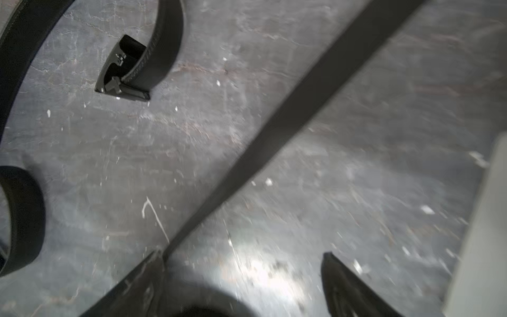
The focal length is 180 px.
(1) which way to nudge the arm for the buckle, left or right
Solution: Should be left.
(2) How far to go forward till I'm level with the black strap at 384,14? No need to be exact.
Solution: Approximately 0.13 m.
(3) What's the distance to the buckle from the camera position? No need to be exact.
Solution: 0.18 m or so.
(4) how do i move the hand so it points straight at the black strap at 384,14, left/right and up/down
No need to be exact.
Solution: Shift it 0.12 m right and 0.12 m up.
